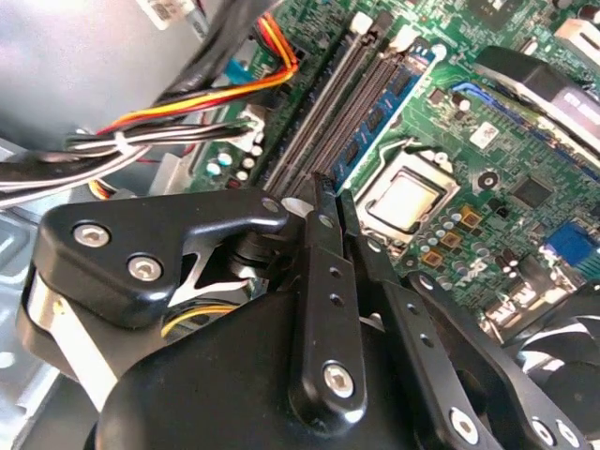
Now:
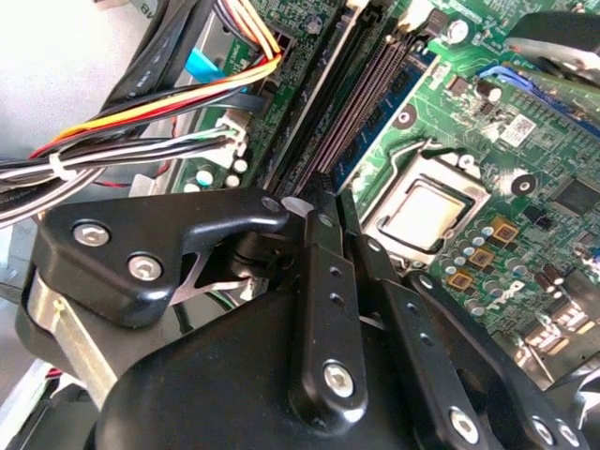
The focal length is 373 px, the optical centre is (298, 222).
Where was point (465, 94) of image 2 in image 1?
[442, 103]
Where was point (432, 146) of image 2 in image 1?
[414, 144]
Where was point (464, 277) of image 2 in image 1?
[436, 255]
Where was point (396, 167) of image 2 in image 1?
[383, 159]
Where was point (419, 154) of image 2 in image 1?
[403, 149]
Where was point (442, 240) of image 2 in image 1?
[418, 223]
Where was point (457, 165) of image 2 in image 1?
[433, 160]
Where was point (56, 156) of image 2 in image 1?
[121, 133]
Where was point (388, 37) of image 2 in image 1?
[381, 55]
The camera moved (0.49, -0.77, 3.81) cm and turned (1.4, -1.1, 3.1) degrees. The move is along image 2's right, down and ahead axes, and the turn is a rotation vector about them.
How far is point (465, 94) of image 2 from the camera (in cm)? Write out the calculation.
Same point in image 1: (442, 103)
Lens distortion: small
Corrected for the turn = (442, 103) rotated by (-1.4, 1.1, -3.1) degrees = (443, 104)
Shift in x = 443 - 465 = -22 px
Pixels from centre = 443 - 298 = 145 px
Depth = (focal length * move right - pixels from centre * move ahead) / shift = (373 * 0.49 - 145 * 3.81) / (-22) = (182.77 - 552.45) / (-22) = -369.68 / (-22) = 16.8 cm
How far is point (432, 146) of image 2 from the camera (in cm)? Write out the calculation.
Same point in image 1: (414, 144)
Lens distortion: small
Corrected for the turn = (414, 144) rotated by (-1.4, 1.1, -3.1) degrees = (417, 147)
Shift in x = 417 - 432 = -15 px
Pixels from centre = 417 - 298 = 119 px
Depth = (focal length * move right - pixels from centre * move ahead) / shift = (373 * 0.49 - 119 * 3.81) / (-15) = (182.77 - 453.39) / (-15) = -270.62 / (-15) = 18.0 cm
